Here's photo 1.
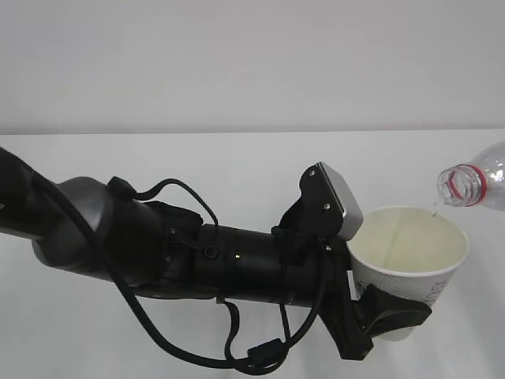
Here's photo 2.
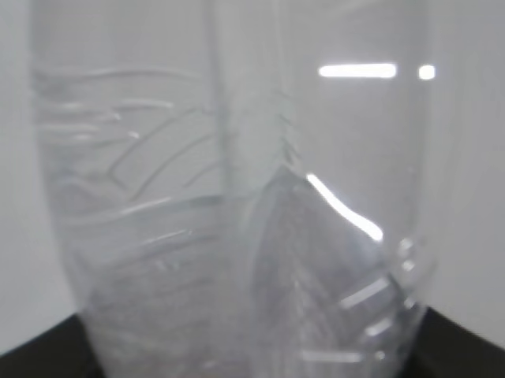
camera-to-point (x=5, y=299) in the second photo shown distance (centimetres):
30.6
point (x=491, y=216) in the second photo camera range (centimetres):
29.7
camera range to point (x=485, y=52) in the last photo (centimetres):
31.6
